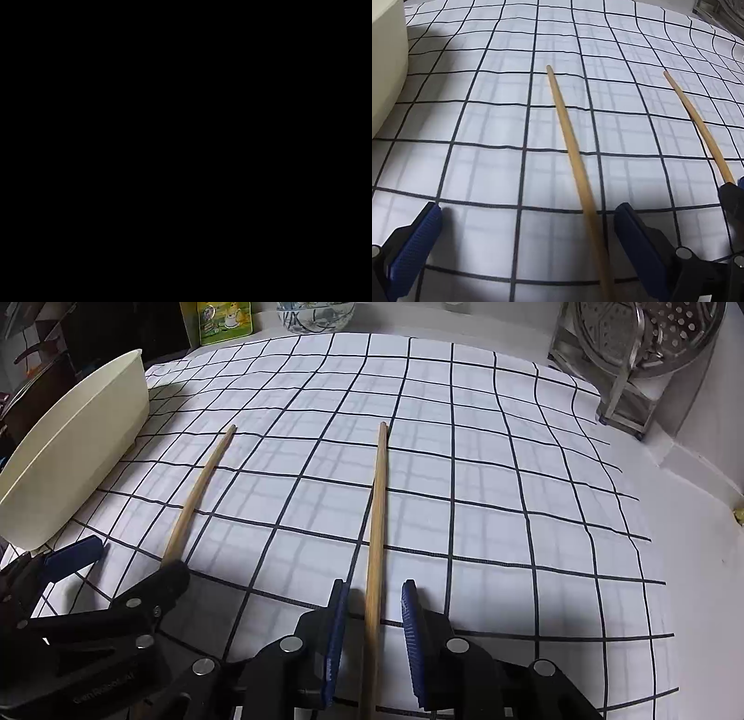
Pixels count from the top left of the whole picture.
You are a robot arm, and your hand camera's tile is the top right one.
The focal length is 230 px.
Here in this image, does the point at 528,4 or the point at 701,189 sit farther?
the point at 528,4

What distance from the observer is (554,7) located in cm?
27.2

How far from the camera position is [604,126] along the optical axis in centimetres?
16.1

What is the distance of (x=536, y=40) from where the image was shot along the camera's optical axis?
22.2 centimetres

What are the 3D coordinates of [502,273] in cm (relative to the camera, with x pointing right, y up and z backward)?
(-2.5, -6.0, -9.7)

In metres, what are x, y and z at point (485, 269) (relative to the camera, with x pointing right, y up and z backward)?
(-0.034, -0.058, -0.097)

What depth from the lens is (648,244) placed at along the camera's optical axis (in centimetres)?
8.1

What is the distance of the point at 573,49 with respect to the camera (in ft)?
0.711

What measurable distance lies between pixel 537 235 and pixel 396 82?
0.147 meters

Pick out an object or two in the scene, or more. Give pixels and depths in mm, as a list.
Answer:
- checked cloth (492, 123): 151 mm

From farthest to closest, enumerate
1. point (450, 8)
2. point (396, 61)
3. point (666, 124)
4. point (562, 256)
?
point (450, 8), point (666, 124), point (396, 61), point (562, 256)

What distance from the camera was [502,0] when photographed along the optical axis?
0.268 metres

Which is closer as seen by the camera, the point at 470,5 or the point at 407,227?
the point at 407,227

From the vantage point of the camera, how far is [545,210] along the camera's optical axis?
0.120 meters

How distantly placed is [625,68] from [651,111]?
5.9 cm

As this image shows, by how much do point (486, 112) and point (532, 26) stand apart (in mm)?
150

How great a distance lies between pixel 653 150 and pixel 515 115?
0.100m

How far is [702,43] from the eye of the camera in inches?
11.08
